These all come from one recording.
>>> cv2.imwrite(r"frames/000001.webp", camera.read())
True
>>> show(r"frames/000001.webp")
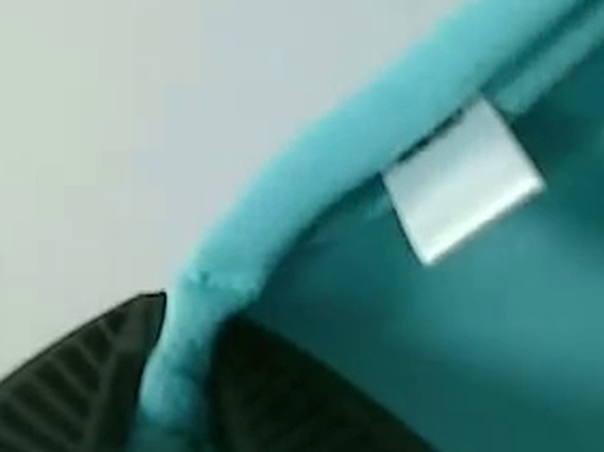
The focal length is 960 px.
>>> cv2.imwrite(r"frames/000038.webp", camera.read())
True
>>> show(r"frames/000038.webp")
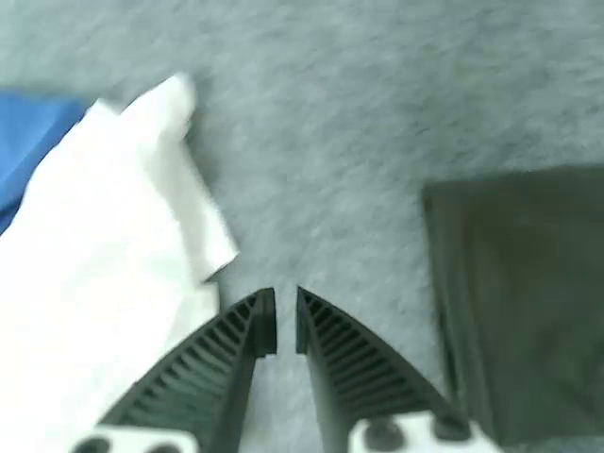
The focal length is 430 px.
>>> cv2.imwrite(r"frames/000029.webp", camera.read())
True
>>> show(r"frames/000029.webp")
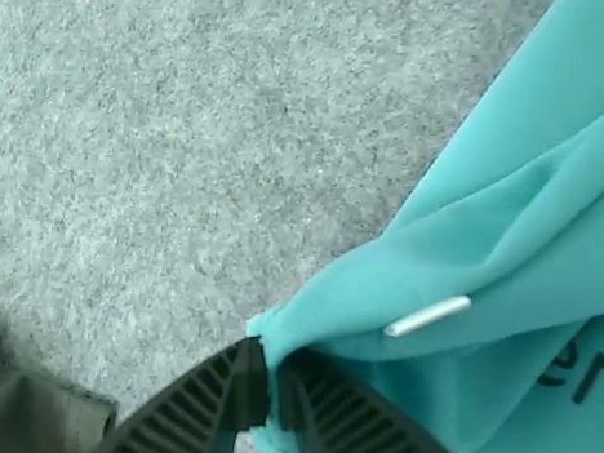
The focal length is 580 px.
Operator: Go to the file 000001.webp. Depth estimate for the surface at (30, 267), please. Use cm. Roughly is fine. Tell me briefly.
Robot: Depth: 64 cm.
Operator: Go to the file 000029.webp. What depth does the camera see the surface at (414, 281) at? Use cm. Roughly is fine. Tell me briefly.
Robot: The surface at (414, 281) sits about 13 cm away.
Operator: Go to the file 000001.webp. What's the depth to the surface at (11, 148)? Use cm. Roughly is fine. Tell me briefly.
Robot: Roughly 59 cm.
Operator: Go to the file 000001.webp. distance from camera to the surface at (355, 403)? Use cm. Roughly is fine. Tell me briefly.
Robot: Close to 11 cm.
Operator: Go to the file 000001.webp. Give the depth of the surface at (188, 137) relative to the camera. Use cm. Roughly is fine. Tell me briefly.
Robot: Its depth is about 60 cm.
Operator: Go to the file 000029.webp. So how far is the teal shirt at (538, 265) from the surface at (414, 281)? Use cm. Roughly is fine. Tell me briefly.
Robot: Somewhere around 3 cm.
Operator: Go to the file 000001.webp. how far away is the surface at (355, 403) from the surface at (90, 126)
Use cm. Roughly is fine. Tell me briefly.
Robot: About 50 cm apart.
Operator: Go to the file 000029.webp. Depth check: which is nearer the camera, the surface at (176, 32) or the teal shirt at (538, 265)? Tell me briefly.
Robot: It's the teal shirt at (538, 265).
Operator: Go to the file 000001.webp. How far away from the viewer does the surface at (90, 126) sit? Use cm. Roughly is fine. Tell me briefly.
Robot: 59 cm, roughly.
